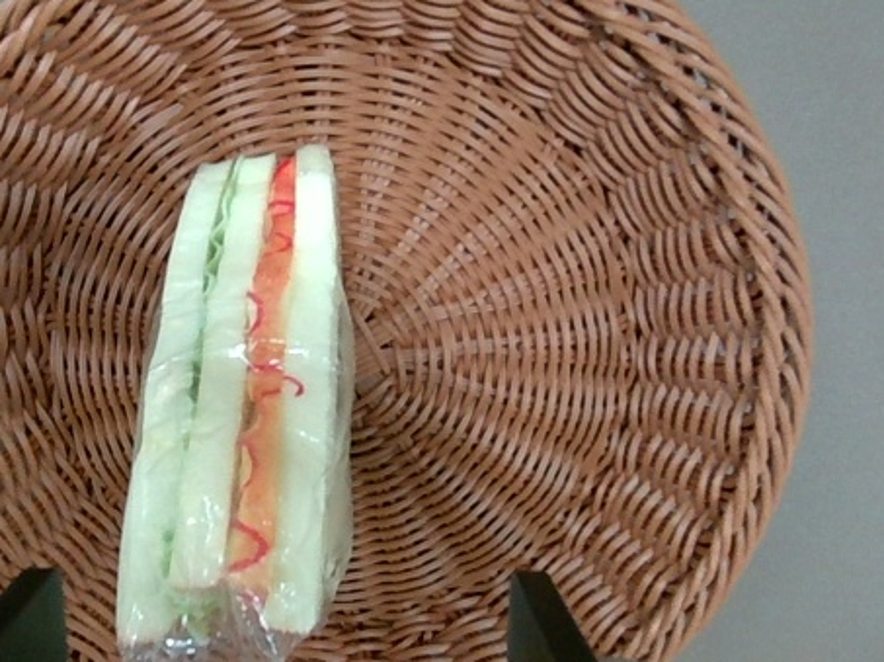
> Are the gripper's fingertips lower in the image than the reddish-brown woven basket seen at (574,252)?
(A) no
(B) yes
(B)
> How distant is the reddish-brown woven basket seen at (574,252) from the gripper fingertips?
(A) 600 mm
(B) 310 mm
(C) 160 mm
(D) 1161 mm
(C)
